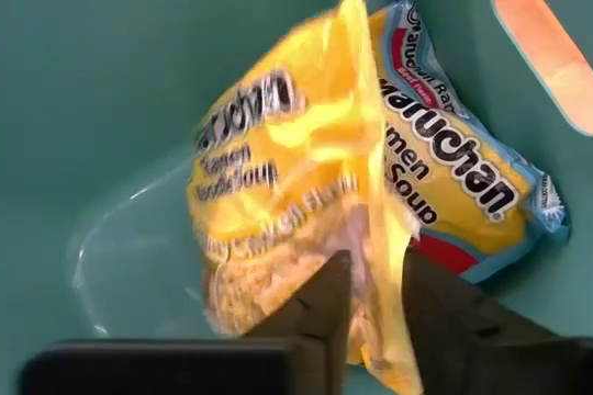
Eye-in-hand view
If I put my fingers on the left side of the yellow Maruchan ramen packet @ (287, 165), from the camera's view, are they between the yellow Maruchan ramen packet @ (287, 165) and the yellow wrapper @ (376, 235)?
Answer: No
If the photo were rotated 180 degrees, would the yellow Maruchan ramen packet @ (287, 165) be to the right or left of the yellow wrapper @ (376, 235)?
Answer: Right
